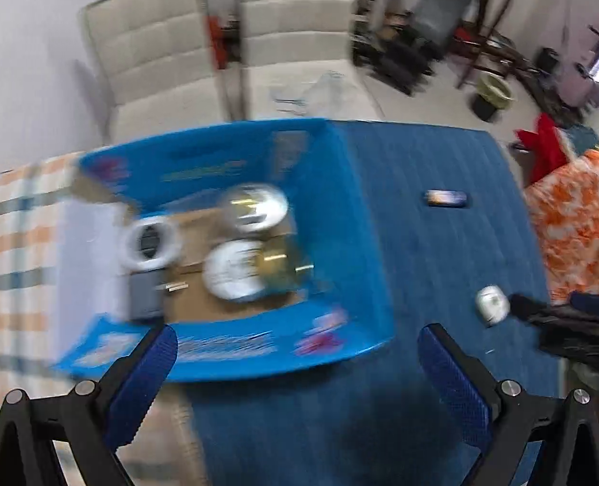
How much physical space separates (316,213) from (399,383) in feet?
0.78

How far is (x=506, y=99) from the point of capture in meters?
1.29

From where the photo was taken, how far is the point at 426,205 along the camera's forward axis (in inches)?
16.34

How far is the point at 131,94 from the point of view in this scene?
830 mm

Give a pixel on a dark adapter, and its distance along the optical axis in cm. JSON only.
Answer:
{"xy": [144, 297], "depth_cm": 30.7}

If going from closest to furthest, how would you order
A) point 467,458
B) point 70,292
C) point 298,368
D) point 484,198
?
point 298,368, point 70,292, point 467,458, point 484,198

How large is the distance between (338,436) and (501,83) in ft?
6.74

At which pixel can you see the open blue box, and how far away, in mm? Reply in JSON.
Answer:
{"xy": [361, 220], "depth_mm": 277}

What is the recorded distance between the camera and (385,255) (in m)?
0.38

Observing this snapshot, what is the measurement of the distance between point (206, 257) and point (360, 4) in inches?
84.97

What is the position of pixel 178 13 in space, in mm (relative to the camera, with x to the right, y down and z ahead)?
(-373, -713, 650)

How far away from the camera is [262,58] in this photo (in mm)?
894

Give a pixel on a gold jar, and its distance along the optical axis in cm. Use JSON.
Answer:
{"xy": [280, 268], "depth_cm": 30.1}

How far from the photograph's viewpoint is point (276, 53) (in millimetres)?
892

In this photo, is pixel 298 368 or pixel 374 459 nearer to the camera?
pixel 298 368

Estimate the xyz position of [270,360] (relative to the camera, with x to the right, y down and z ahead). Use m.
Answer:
(-0.025, 0.102, 0.240)

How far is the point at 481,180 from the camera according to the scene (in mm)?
443

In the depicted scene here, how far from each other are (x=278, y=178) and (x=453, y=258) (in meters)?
0.28

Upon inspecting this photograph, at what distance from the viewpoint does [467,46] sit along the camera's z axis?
4.630 ft

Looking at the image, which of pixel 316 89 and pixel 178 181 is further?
pixel 316 89
